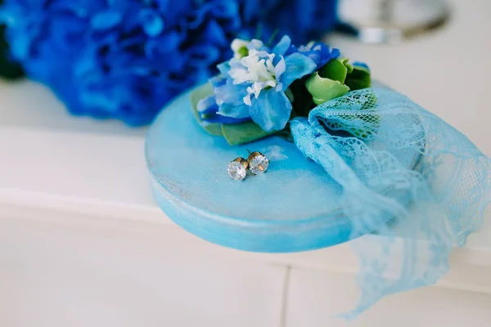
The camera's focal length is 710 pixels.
the floral arrangement on box at x=274, y=87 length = 6.2 centimetres
longest side of the blue flower petal at x=213, y=113 = 2.0 centimetres
dist the blue flower petal at x=213, y=113 to the round blue wooden box at x=249, y=200 = 4.2 centimetres
